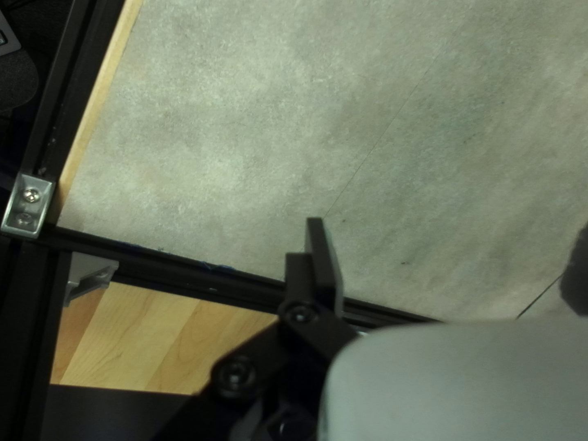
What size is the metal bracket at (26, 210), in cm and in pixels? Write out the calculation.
Real size ≈ 3.4 cm
Opposite edges: (18, 235), (37, 177)
Size in the image = √((37 - 18)² + (235 - 177)²) = 61 px
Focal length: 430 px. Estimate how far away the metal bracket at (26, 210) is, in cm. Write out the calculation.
Depth = focal length · real size / size in the image = 430 · 3.4 / 61 = 24.0 cm
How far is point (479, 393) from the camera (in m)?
0.067
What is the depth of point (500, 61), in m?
0.287
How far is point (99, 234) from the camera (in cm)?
28.2
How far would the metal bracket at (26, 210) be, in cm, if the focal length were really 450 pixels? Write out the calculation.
Depth = focal length · real size / size in the image = 450 · 3.4 / 61 = 25.1 cm
